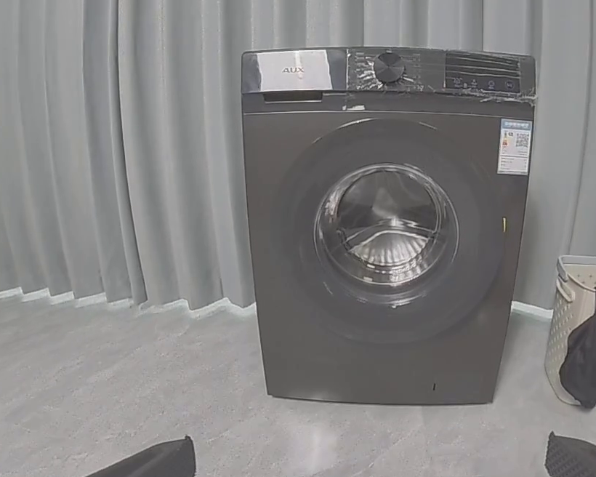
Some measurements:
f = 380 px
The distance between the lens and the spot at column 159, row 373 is one hundred eleven centimetres.
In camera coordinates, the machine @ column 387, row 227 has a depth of seventy-six centimetres.
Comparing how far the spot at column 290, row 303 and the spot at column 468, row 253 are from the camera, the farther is the spot at column 290, row 303.
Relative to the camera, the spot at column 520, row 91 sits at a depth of sixty-two centimetres.
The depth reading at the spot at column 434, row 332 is seventy-eight centimetres.
